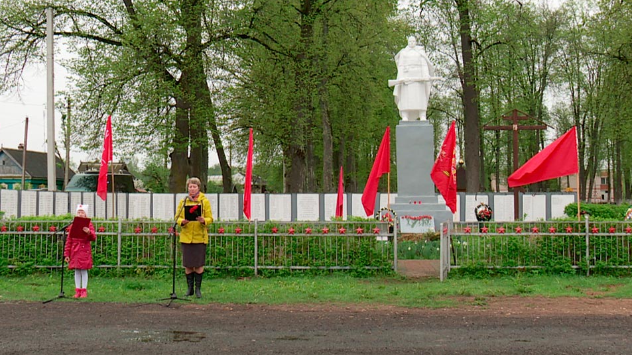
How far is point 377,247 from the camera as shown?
1254cm

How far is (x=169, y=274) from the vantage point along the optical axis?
1253 cm

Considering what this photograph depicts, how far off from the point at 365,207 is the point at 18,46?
58.5 ft

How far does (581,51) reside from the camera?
1632 inches

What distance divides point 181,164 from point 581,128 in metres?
32.4

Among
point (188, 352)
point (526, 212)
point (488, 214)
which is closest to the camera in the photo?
point (188, 352)

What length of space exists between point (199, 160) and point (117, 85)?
5086 millimetres

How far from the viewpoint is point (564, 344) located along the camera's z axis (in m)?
6.87

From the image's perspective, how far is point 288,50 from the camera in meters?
28.1

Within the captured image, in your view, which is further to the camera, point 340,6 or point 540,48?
point 540,48

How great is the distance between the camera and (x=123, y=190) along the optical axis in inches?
1159

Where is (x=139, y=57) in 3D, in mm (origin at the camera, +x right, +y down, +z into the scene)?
(-6289, -4281, 24562)

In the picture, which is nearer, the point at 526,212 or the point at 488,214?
the point at 488,214

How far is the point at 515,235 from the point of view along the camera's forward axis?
12.2 metres

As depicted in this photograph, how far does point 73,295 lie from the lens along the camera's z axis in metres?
10.9

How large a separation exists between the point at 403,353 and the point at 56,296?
20.7 feet

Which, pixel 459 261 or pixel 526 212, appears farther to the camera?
pixel 526 212

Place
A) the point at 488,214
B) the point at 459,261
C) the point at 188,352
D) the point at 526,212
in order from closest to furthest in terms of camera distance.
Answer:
1. the point at 188,352
2. the point at 459,261
3. the point at 488,214
4. the point at 526,212

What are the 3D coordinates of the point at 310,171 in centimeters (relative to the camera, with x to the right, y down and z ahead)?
(-28, -31, 3288)

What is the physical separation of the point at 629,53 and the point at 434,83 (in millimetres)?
16173

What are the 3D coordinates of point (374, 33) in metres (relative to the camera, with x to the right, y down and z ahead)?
(2.74, -6.78, 31.73)

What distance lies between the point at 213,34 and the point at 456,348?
21.3m

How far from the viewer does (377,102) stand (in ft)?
116
